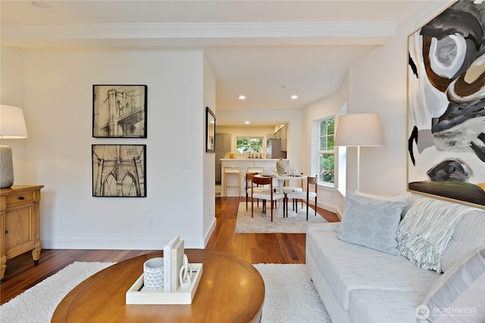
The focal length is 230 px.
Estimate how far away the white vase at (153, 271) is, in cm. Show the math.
Edges: (153, 258), (154, 290)
Real span ~ 15.9 cm
Apparent span = sqrt((154 - 153)**2 + (290 - 258)**2) = 32 px
Depth = focal length * real span / apparent span = 230 * 15.9 / 32 = 114.3 cm
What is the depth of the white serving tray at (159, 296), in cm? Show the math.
Edges: (131, 286), (198, 285)
Real span ~ 30.7 cm
Apparent span = sqrt((198 - 131)**2 + (286 - 285)**2) = 67 px
Depth = focal length * real span / apparent span = 230 * 30.7 / 67 = 105.4 cm
